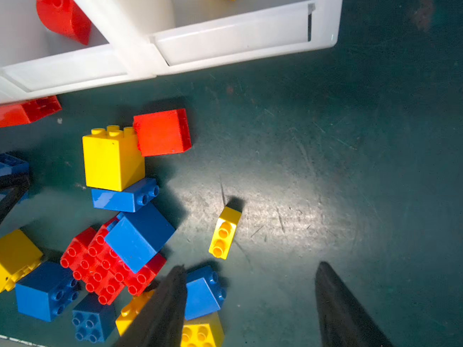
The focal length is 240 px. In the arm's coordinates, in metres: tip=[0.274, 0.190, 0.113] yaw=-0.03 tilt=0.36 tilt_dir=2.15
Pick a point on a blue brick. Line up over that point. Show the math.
Blue brick: pixel (47, 289)
Where the gripper would land: (268, 188)
Gap right in the picture ~ -0.204 m
Gap up in the picture ~ -0.101 m
Picture right, in the arm's axes = (cos(yaw), sin(yaw)) = (cos(-0.03), sin(-0.03)) = (1.000, -0.030)
Picture up, in the arm's axes = (-sin(yaw), cos(yaw)) = (0.030, 1.000)
Move = gap right * picture right + gap up * picture up = -0.204 * (1.000, -0.030) + (-0.101) * (0.030, 1.000) = (-0.207, -0.095) m
New position = tip + move = (0.274, 0.190) + (-0.207, -0.095) = (0.067, 0.095) m
Distance to move = sqrt((-0.207)**2 + (-0.095)**2) = 0.228 m
Lined up before the move (within 0.02 m)? 0.228 >= 0.02, so no
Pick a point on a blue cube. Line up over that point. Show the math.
Blue cube: pixel (205, 291)
Where the gripper would land: (268, 188)
Gap right in the picture ~ -0.051 m
Gap up in the picture ~ -0.088 m
Picture right, in the arm's axes = (cos(yaw), sin(yaw)) = (cos(-0.03), sin(-0.03)) = (1.000, -0.030)
Picture up, in the arm's axes = (-sin(yaw), cos(yaw)) = (0.030, 1.000)
Move = gap right * picture right + gap up * picture up = -0.051 * (1.000, -0.030) + (-0.088) * (0.030, 1.000) = (-0.054, -0.086) m
New position = tip + move = (0.274, 0.190) + (-0.054, -0.086) = (0.220, 0.104) m
Distance to move = sqrt((-0.054)**2 + (-0.086)**2) = 0.102 m
Lined up before the move (within 0.02 m)? 0.102 >= 0.02, so no
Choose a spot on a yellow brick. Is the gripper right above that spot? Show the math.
Yellow brick: pixel (11, 256)
Where the gripper would land: (268, 188)
Gap right in the picture ~ -0.253 m
Gap up in the picture ~ -0.080 m
Picture right, in the arm's axes = (cos(yaw), sin(yaw)) = (cos(-0.03), sin(-0.03)) = (1.000, -0.030)
Picture up, in the arm's axes = (-sin(yaw), cos(yaw)) = (0.030, 1.000)
Move = gap right * picture right + gap up * picture up = -0.253 * (1.000, -0.030) + (-0.080) * (0.030, 1.000) = (-0.255, -0.072) m
New position = tip + move = (0.274, 0.190) + (-0.255, -0.072) = (0.019, 0.118) m
Distance to move = sqrt((-0.255)**2 + (-0.072)**2) = 0.265 m
Lined up (within 0.02 m)? 0.265 >= 0.02, so no
